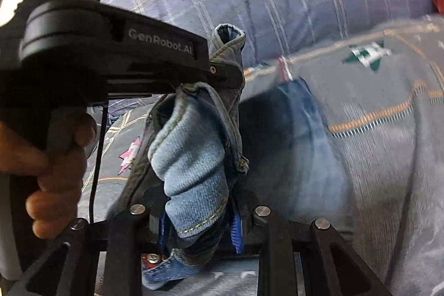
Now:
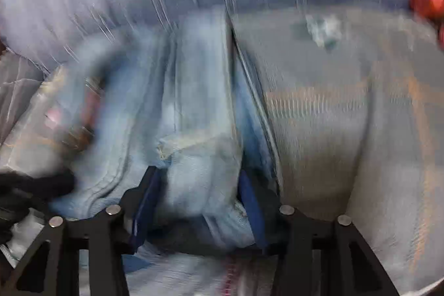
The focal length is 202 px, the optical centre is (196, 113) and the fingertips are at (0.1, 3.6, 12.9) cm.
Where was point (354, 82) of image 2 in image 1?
[399, 93]
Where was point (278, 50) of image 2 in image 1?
[333, 80]
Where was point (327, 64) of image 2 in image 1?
[375, 83]
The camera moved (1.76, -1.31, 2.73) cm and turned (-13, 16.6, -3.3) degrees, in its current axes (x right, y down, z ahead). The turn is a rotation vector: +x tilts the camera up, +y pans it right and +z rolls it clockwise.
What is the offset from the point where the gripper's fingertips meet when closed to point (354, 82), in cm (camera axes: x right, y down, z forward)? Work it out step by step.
Match in image 1: (399, 93)
Lens distortion: too large to triangulate
Depth by eye: about 16.6 cm
Right of the camera: about 17.0 cm
Down from the camera: about -3.4 cm
Offset = (right, down, depth) - fingertips = (17.0, -3.4, 16.6) - (0.1, 3.6, 12.9) = (16.9, -7.0, 3.7) cm
Between the fingers? no
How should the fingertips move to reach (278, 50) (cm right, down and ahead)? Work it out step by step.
Match in image 1: (333, 80)
Lens distortion: too large to triangulate
Depth by eye: about 23.9 cm
Right of the camera: about 10.7 cm
Down from the camera: about -8.3 cm
Offset = (right, down, depth) - fingertips = (10.7, -8.3, 23.9) - (0.1, 3.6, 12.9) = (10.6, -11.9, 11.0) cm
Between the fingers? no
